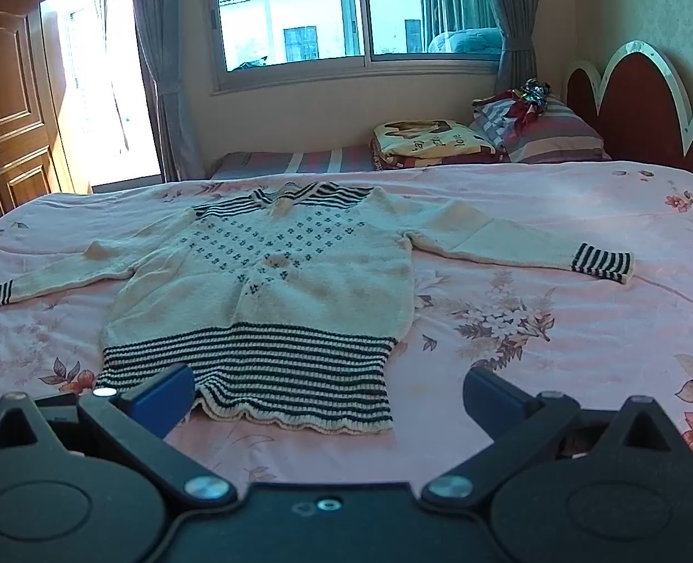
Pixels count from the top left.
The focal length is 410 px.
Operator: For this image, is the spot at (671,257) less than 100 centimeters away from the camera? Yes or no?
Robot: yes
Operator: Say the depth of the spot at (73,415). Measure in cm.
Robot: 7.7 centimeters
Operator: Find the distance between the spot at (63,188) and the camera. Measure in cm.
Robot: 223.5 centimeters
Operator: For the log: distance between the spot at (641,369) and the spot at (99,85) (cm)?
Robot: 371.7 centimeters
